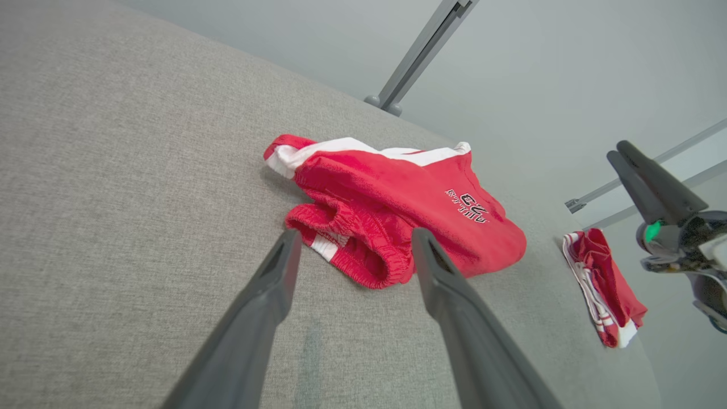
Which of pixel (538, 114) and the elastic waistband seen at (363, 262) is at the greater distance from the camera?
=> It would be pixel (538, 114).
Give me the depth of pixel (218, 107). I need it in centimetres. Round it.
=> Around 25 centimetres.
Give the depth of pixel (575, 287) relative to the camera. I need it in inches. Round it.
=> 16 inches or so.
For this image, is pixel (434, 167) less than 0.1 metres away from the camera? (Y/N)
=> N
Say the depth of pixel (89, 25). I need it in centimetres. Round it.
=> About 24 centimetres from the camera.
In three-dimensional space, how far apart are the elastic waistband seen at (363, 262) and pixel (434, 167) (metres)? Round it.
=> Approximately 0.16 metres.
